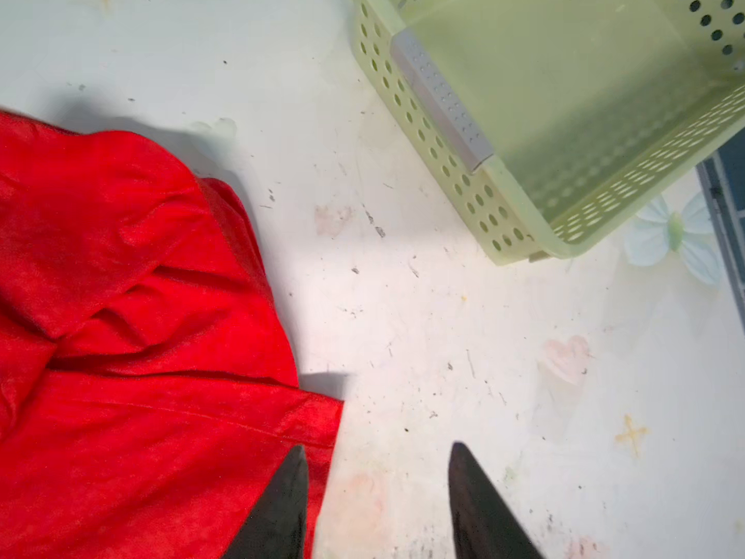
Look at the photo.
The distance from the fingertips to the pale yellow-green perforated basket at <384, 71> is 23 cm.
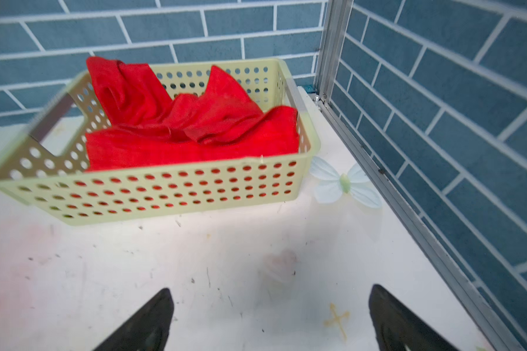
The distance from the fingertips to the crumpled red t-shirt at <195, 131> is 15 cm.
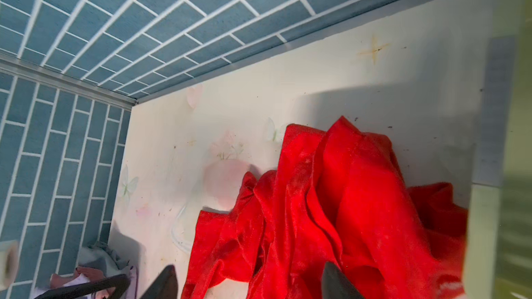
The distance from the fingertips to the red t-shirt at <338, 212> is 11 cm.
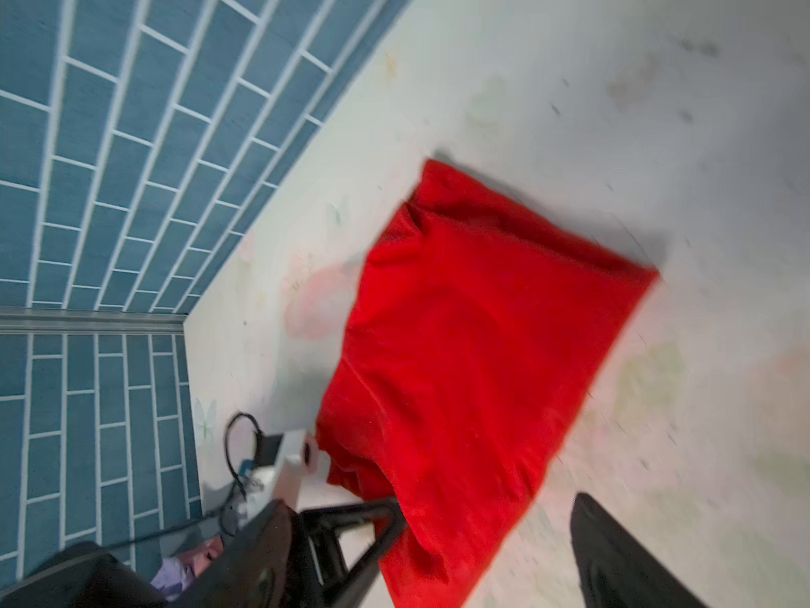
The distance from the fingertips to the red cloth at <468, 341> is 17 cm.
